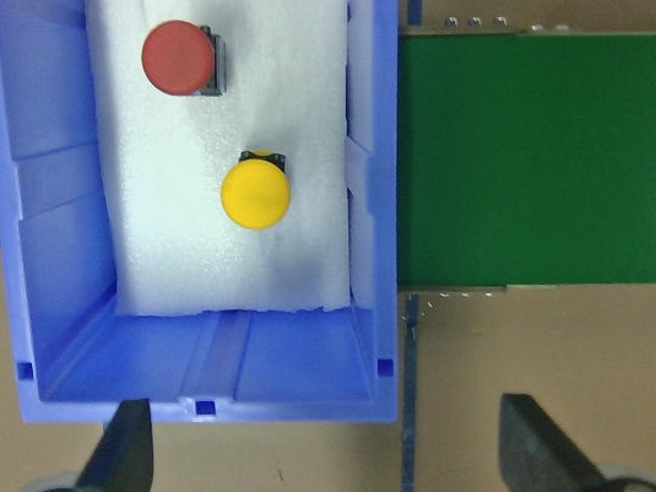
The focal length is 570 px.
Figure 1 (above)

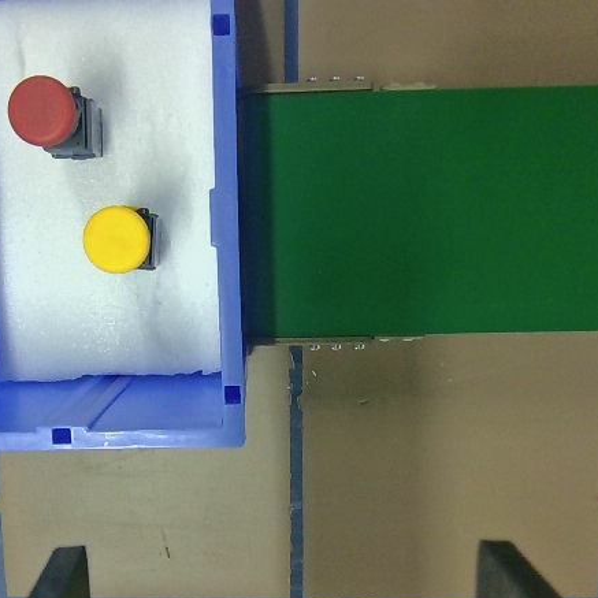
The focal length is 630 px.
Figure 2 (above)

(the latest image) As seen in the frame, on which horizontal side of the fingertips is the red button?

Left

